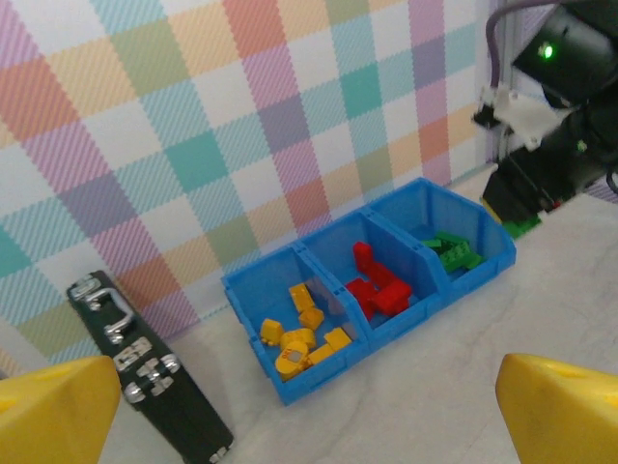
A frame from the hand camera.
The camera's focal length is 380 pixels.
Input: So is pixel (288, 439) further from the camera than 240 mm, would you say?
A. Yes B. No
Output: A.
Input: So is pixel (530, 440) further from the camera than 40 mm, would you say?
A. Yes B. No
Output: A.
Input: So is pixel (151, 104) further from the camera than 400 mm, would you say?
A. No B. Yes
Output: B.
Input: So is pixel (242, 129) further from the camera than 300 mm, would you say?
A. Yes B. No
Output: A.
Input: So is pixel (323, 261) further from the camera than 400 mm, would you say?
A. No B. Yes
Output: B.
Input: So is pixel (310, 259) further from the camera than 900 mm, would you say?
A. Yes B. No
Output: B.
